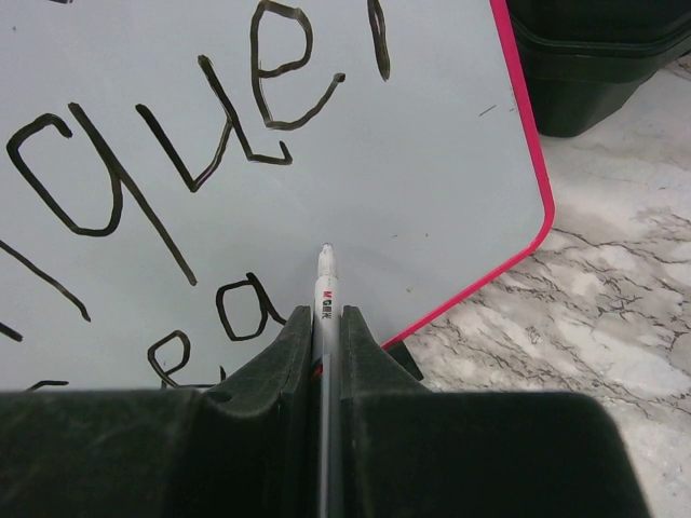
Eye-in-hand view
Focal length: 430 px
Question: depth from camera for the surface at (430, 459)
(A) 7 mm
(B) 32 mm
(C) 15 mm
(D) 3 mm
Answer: B

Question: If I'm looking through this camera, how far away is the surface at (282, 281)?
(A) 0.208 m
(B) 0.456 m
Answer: A

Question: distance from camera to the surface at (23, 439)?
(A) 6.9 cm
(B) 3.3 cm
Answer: B

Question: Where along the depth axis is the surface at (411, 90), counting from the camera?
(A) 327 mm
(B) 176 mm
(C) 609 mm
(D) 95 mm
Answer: B

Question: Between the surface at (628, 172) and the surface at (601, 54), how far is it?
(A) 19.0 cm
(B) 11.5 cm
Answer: B

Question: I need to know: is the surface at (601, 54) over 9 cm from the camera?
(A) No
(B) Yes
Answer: B

